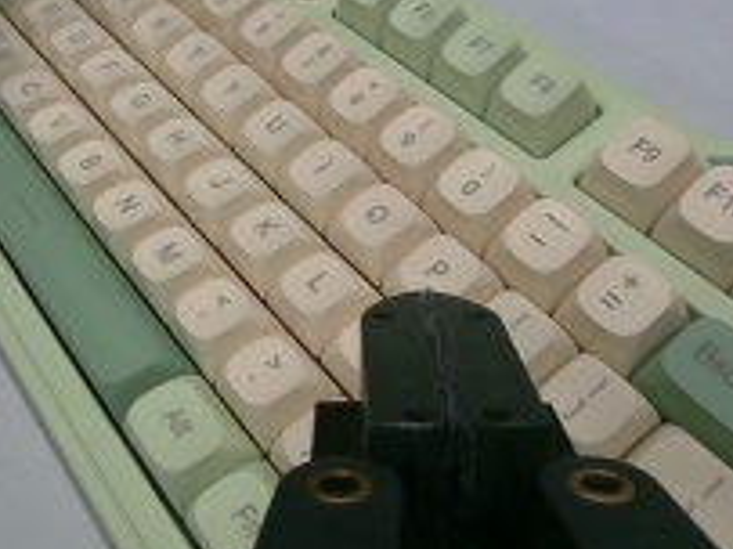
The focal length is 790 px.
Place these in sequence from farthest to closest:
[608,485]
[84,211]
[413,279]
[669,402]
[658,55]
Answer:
1. [658,55]
2. [84,211]
3. [413,279]
4. [669,402]
5. [608,485]

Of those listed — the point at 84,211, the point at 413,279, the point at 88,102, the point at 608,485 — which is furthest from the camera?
the point at 88,102

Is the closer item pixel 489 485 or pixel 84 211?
pixel 489 485

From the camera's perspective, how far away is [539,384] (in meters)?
0.137

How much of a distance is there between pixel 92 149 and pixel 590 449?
0.131 m

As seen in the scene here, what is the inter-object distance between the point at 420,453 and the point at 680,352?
0.075 metres

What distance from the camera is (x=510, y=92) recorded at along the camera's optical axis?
0.170 metres

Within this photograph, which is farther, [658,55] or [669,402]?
[658,55]

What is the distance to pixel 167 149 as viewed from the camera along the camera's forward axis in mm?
181

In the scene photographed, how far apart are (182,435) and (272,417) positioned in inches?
0.65

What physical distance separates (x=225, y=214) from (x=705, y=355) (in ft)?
0.323

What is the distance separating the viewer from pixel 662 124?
0.513 feet

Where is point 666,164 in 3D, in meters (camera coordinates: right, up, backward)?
(0.057, 0.021, -0.151)

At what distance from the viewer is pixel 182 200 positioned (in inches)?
6.96

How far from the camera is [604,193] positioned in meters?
0.157

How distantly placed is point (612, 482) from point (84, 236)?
0.138 m

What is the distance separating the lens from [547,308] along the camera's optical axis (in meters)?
0.146

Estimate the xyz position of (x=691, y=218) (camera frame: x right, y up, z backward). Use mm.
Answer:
(59, 10, -144)

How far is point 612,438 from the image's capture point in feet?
0.414

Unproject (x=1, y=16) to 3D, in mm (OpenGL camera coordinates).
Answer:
(-107, 75, -230)

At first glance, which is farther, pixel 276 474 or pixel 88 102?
pixel 88 102

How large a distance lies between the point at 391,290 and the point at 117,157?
3.01 inches

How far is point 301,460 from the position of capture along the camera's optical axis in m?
0.133
